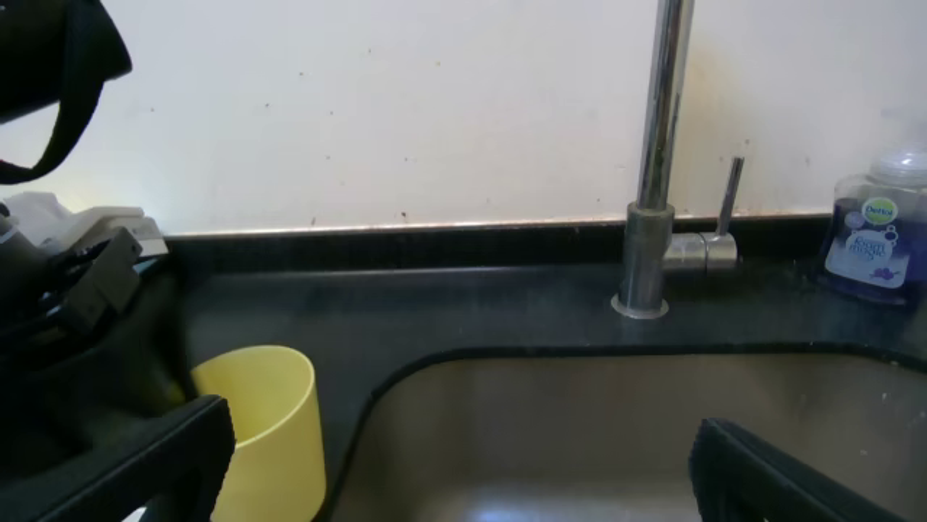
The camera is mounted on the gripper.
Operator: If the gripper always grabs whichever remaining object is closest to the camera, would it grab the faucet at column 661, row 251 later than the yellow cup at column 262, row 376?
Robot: Yes
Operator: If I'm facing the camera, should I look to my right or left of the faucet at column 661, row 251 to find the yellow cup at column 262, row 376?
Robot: Right
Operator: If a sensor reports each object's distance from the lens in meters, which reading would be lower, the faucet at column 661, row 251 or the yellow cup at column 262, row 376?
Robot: The yellow cup
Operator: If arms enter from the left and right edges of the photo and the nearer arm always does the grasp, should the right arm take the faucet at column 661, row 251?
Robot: Yes
